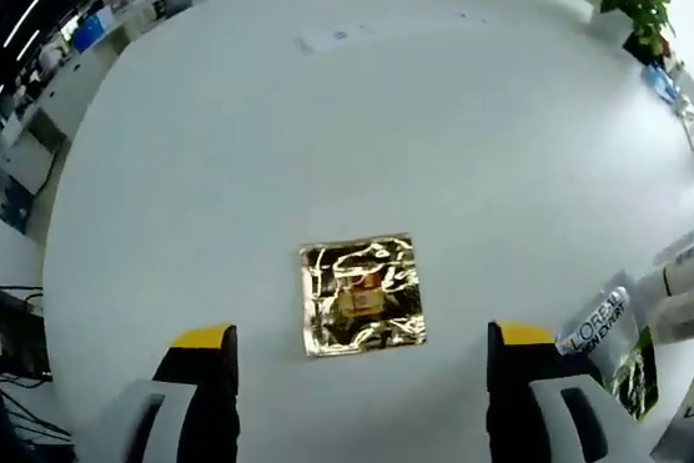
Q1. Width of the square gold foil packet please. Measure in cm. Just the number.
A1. 6.3

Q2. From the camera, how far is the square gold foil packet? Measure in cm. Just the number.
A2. 13.4

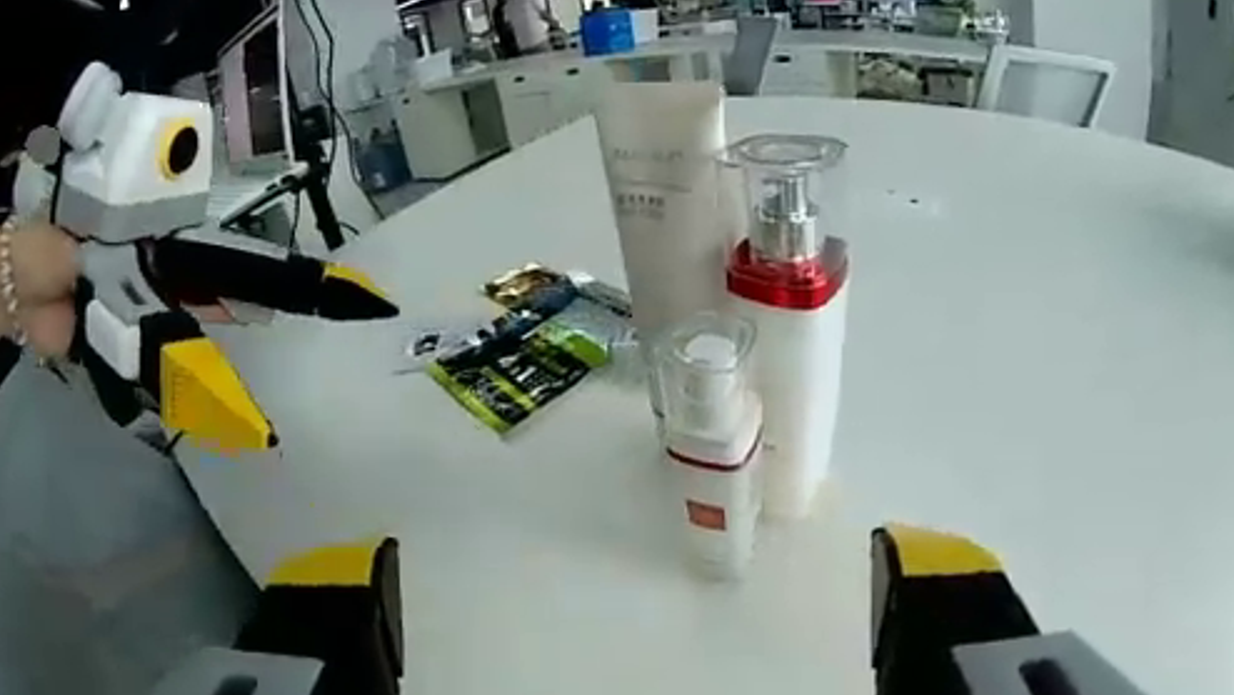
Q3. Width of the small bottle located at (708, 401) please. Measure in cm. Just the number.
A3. 3.1

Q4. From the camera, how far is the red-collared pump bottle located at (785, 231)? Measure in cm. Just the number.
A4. 16.1

